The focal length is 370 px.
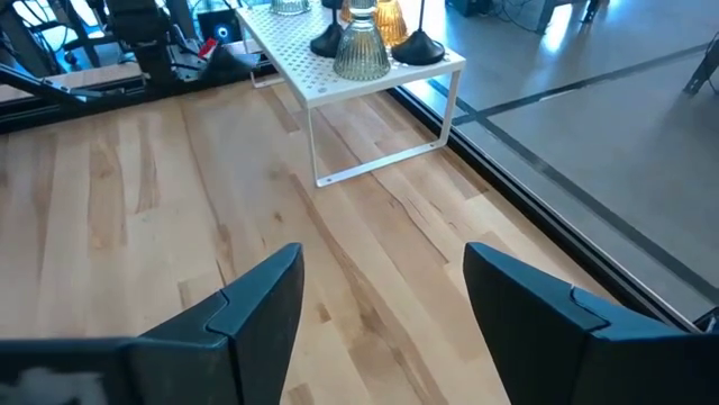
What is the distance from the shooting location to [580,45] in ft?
9.27

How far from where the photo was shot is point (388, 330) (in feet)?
1.16

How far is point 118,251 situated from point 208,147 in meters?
0.20

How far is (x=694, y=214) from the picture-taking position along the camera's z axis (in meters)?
1.59

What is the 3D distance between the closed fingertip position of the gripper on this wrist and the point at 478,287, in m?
0.03

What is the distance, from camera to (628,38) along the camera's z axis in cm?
291.2

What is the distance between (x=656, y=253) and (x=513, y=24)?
245.7cm

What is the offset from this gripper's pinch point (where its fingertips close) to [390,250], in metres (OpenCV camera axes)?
(0.027, 0.039, 0.311)

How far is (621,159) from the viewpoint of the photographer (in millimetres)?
1862

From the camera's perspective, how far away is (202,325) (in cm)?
6.1

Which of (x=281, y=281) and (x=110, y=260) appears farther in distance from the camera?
(x=110, y=260)

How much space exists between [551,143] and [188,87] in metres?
1.87

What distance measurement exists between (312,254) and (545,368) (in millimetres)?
358

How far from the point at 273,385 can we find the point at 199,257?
37.3 cm

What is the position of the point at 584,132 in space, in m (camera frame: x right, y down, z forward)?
(1.274, -0.381, 2.031)

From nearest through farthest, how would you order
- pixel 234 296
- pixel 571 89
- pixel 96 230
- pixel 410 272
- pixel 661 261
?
pixel 234 296
pixel 410 272
pixel 96 230
pixel 661 261
pixel 571 89

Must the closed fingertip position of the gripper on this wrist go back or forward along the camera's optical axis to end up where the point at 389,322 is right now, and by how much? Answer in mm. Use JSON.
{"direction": "forward", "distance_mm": 250}

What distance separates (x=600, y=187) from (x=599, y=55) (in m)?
1.56

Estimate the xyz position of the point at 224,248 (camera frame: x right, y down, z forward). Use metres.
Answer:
(-0.154, 0.055, 0.423)

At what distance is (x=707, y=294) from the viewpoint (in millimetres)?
1322

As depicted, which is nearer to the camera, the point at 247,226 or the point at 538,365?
the point at 538,365

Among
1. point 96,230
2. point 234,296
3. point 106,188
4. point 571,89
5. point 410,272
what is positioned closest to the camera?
point 234,296

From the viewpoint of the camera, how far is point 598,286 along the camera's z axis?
38.7cm

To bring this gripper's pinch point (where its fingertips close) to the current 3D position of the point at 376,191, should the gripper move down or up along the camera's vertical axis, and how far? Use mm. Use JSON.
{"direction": "up", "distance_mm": 30}

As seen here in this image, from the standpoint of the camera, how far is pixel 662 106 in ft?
7.24

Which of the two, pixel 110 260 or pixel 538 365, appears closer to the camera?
pixel 538 365

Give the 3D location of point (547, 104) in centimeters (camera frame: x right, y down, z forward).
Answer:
(117.6, -59.4, 224.4)
